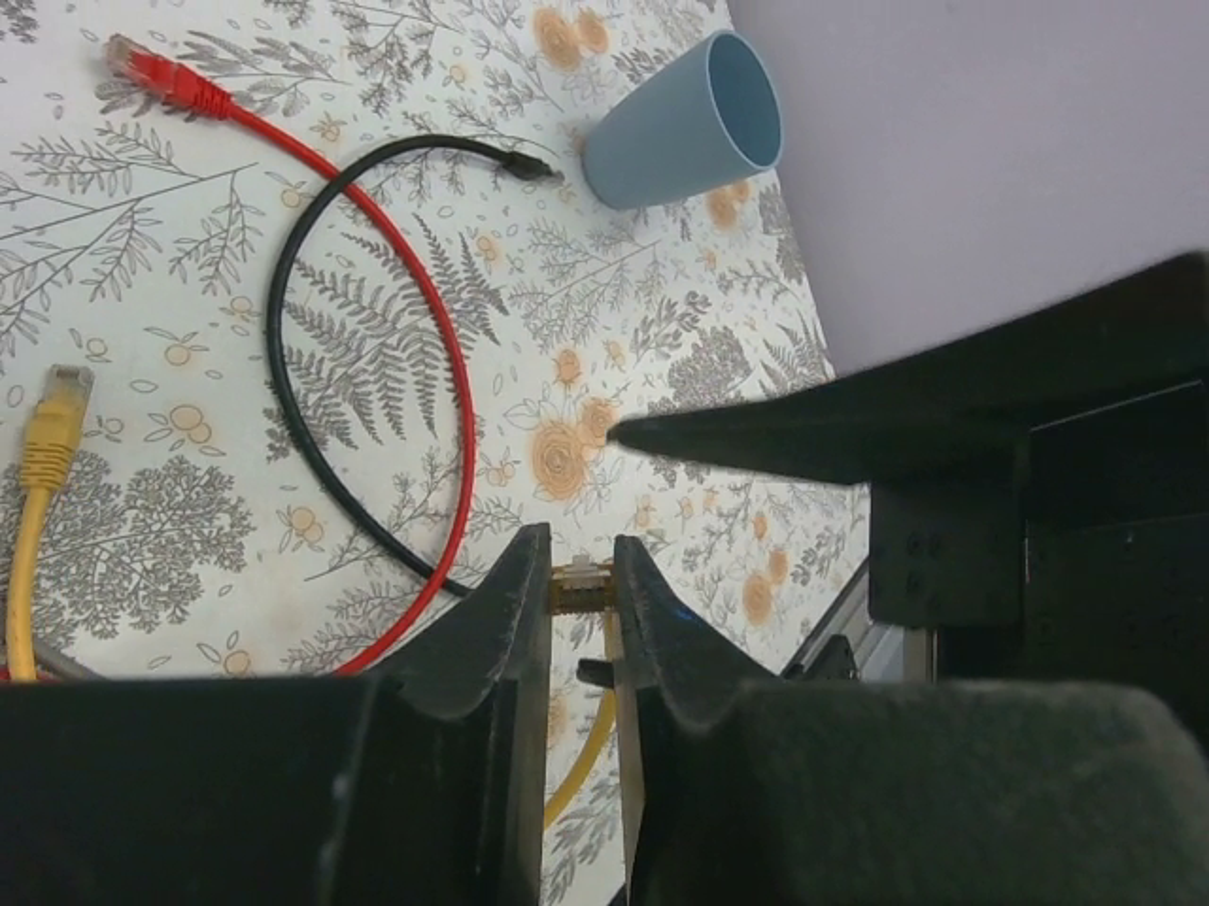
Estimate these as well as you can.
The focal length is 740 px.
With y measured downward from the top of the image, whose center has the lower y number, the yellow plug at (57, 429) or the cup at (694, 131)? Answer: The cup
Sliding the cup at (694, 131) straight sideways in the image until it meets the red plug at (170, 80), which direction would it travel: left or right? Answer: Left
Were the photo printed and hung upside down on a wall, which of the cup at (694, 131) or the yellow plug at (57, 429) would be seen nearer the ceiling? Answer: The yellow plug
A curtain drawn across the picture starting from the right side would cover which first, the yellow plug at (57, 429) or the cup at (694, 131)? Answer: The cup
